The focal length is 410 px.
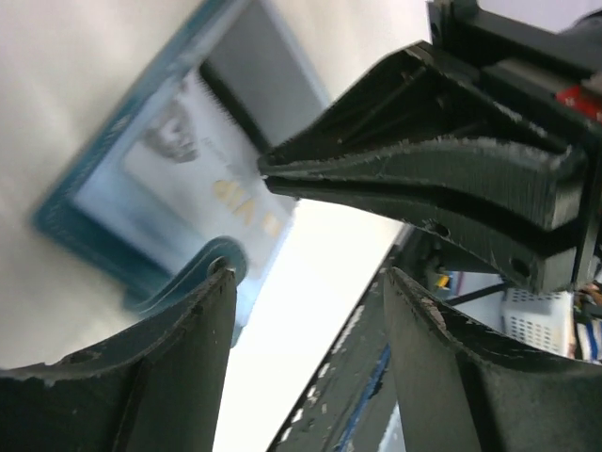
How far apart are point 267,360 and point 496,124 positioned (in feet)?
0.52

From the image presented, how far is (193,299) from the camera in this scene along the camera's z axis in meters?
0.11

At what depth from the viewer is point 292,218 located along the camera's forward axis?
0.21 meters

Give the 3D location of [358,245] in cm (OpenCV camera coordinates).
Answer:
(4.2, 1.4, 29.6)

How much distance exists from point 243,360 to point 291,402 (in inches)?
2.05

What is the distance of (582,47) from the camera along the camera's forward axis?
111 millimetres

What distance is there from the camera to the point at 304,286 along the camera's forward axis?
0.24m

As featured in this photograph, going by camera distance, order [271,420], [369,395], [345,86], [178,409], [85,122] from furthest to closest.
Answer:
[369,395] → [345,86] → [271,420] → [85,122] → [178,409]

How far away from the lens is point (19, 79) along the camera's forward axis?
0.12 m

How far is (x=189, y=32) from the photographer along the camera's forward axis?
168mm

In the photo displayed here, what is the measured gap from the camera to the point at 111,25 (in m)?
0.14

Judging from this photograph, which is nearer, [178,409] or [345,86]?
[178,409]

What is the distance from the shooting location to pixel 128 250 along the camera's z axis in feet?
0.46

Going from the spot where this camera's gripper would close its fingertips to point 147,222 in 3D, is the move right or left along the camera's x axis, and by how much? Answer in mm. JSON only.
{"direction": "left", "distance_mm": 58}

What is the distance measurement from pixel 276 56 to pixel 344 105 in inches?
1.94

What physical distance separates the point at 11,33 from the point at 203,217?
0.08 m

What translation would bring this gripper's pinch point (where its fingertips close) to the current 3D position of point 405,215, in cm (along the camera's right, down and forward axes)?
(3.7, -2.3, 0.6)

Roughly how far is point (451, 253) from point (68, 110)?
1.134 feet

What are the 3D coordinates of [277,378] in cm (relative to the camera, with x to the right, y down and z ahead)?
(-1.3, 8.3, 22.2)

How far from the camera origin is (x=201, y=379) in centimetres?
10.1

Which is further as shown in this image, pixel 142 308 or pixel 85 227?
pixel 142 308

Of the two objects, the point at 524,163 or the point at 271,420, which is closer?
the point at 524,163

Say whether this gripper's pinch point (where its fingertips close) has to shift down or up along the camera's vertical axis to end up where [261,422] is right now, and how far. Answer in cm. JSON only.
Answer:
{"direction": "down", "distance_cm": 8.4}

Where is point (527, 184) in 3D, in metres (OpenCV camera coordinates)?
(0.060, -0.011, 0.105)

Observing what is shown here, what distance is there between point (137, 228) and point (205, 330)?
5.7 centimetres

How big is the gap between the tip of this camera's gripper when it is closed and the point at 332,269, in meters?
0.12

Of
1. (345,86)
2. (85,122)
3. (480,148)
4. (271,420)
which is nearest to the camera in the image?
(480,148)
